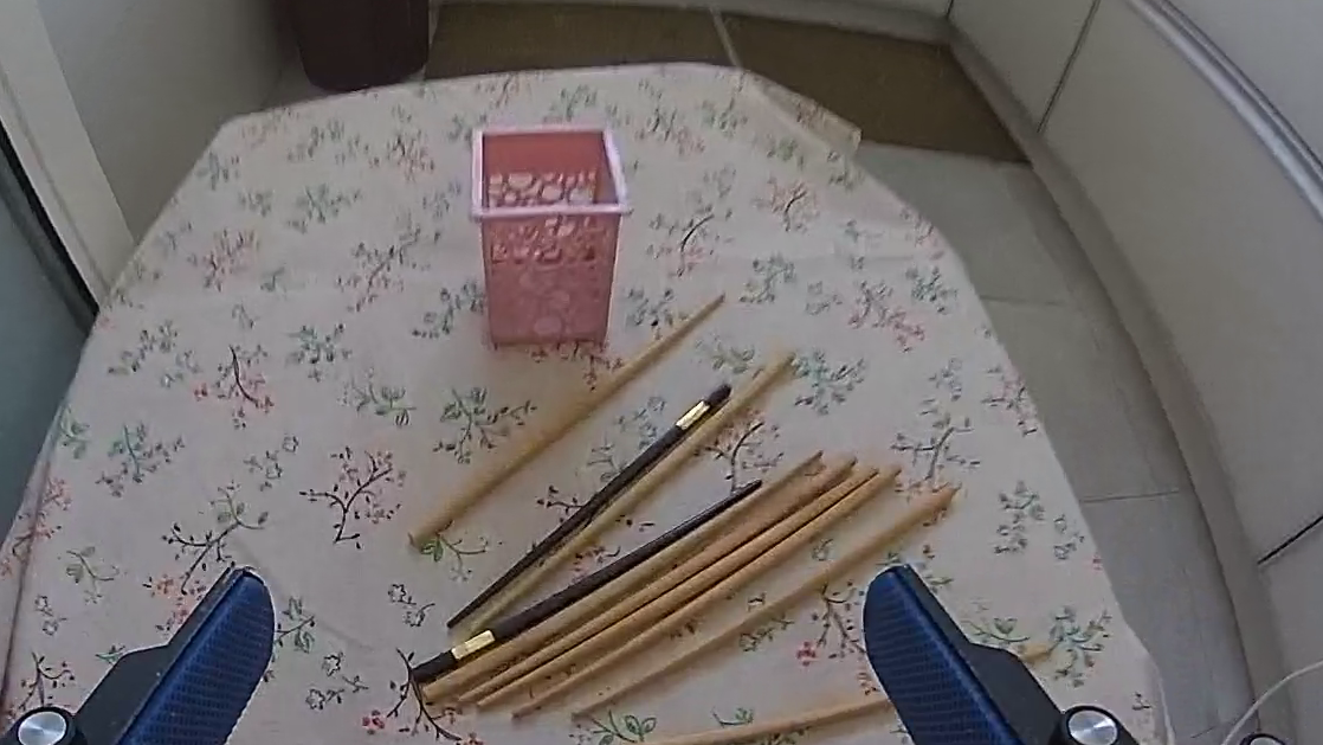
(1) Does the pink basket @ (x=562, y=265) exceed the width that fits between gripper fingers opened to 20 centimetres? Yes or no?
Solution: no
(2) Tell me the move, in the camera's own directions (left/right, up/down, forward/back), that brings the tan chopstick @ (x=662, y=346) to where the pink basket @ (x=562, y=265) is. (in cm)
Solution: left 5.6; up 3.9; back 4.7
